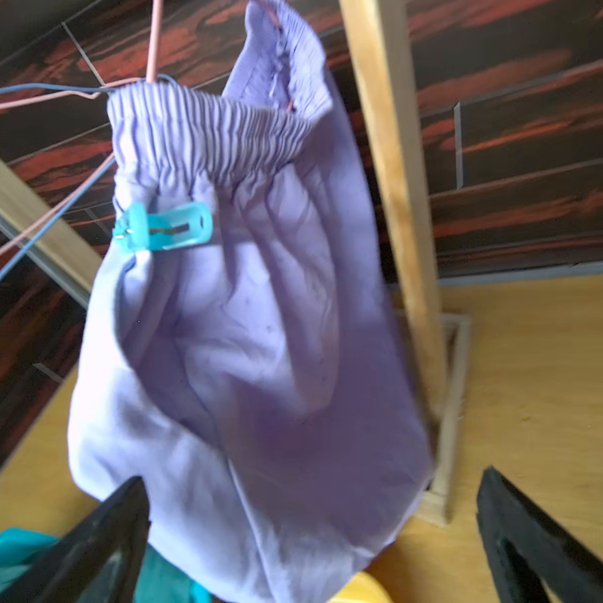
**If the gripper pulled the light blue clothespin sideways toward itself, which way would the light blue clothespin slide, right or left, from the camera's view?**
right

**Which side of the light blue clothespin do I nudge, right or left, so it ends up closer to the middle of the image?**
left

